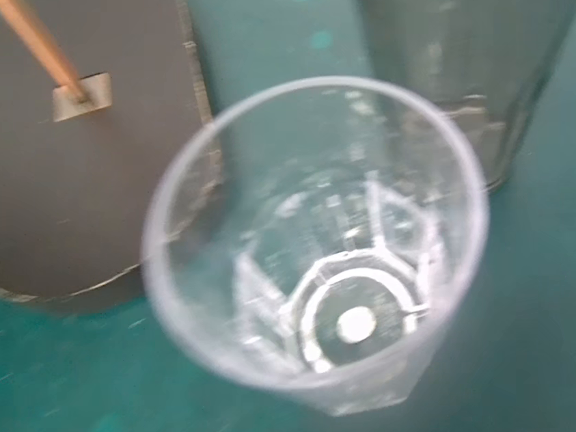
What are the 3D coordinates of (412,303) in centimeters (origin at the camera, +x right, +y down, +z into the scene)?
(4.8, 3.1, 17.0)

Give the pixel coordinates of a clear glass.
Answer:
[317,243]

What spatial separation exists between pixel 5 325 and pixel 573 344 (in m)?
0.249

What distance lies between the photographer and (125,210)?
226 millimetres

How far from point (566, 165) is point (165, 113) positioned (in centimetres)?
20.3

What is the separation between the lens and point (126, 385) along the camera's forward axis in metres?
0.204

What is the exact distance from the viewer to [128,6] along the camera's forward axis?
0.998 ft

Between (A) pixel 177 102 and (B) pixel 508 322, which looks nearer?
(B) pixel 508 322

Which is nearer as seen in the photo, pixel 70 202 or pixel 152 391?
pixel 152 391

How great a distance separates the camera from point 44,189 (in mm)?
243

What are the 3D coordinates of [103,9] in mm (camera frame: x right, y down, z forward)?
(-107, -115, 308)

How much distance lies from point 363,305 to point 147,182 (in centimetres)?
11.9

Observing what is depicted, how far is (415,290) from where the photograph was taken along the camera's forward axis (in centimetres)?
16.9

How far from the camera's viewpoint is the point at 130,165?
9.43 inches

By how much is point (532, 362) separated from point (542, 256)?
0.045 metres

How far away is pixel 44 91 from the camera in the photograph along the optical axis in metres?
0.279

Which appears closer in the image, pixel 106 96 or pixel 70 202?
pixel 70 202

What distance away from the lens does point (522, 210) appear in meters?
0.200
